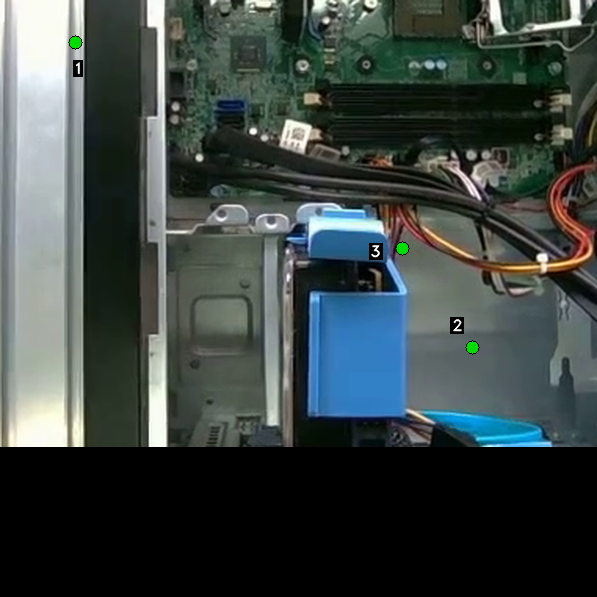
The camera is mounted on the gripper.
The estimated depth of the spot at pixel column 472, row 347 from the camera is 0.394 m.
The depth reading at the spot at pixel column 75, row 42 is 0.381 m.
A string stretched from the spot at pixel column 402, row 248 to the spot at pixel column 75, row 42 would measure 0.242 m.
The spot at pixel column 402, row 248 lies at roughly 0.393 m from the camera.
